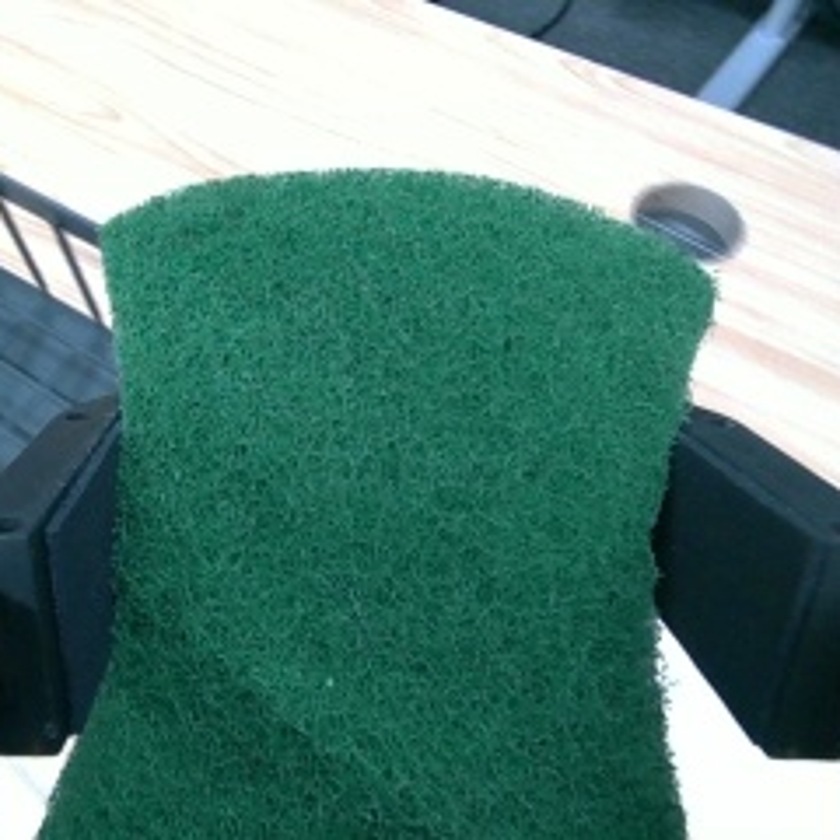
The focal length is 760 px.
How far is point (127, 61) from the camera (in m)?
0.413
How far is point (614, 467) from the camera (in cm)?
8.3
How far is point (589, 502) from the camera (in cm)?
8.2
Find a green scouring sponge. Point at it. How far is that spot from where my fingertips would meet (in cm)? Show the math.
Where the fingertips would meet: at (383, 478), depth ≈ 11.2 cm
Green scouring sponge: at (411, 337), depth ≈ 8.3 cm
Ahead = object depth - fingertip depth = 8.3 - 11.2 = -2.9 cm
Right of the fingertips ≈ 0.1 cm
Down from the fingertips ≈ -1.7 cm
Distance = √(ahead² + right² + down²) = √((-2.9)² + 0.1² + (-1.7)²) = 3.4 cm
